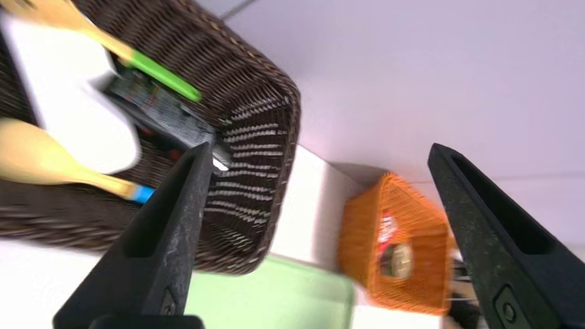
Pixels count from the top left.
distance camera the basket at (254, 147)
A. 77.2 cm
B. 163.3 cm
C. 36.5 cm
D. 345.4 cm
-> C
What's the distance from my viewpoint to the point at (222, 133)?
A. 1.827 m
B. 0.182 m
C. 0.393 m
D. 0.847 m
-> C
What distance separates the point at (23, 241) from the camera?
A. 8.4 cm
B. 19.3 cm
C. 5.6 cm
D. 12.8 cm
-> B
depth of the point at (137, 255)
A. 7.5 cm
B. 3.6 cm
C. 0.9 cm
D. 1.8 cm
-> A
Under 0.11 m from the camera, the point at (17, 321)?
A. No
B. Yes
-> A
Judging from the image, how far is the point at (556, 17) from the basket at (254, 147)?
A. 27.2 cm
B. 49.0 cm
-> A
